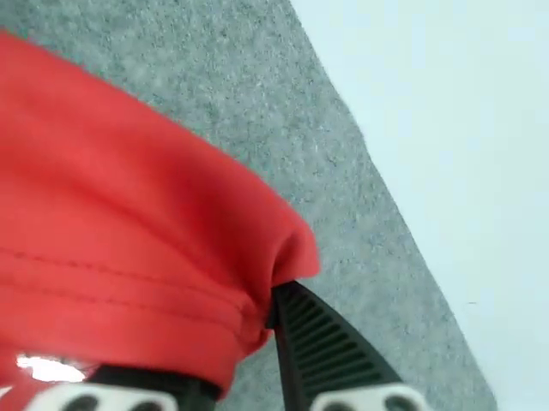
Q: In this image, is point column 307, row 190 over 20 centimeters away from the camera?
A: Yes
Q: Find the depth of point column 375, row 134. In centimetres, please.
A: Around 27.9 centimeters
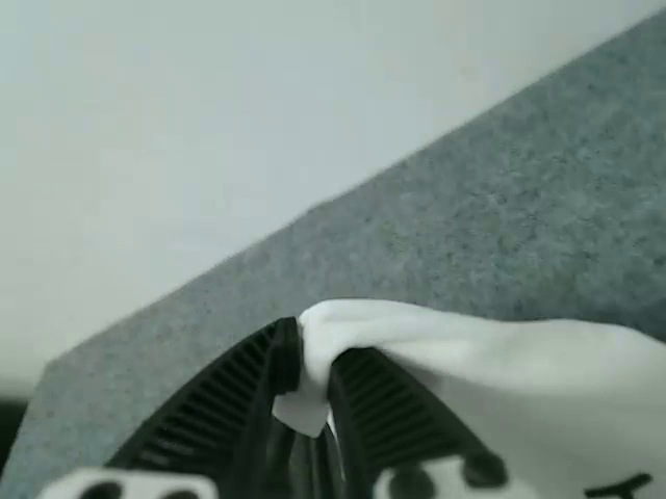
Q: In this image, is the white shirt @ column 490, row 373 over 18 centimeters away from the camera?
A: No
Q: Find the depth of point column 150, row 375. In centimetres, please.
A: Around 43.1 centimeters
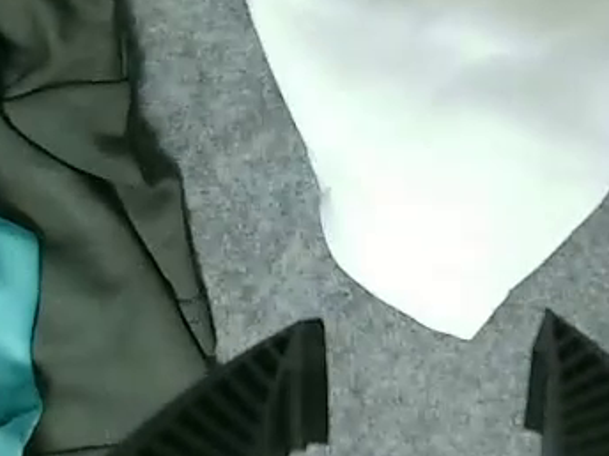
Q: In this image, is point column 292, row 174 over 10 centimeters away from the camera?
A: Yes
Q: Find the depth of point column 32, row 124. In centimetres, please.
A: Around 21.2 centimeters
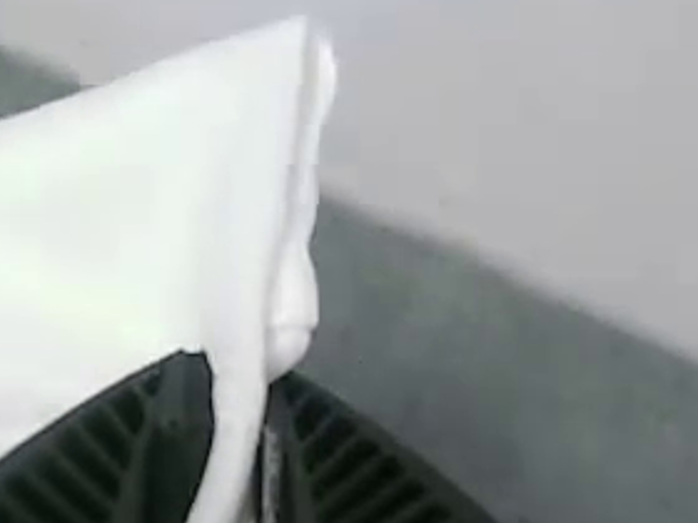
Q: In this image, is point column 325, row 427 over 25 centimeters away from the camera?
A: No
Q: Find the depth of point column 125, row 514. In centimetres, please.
A: Around 10.7 centimeters
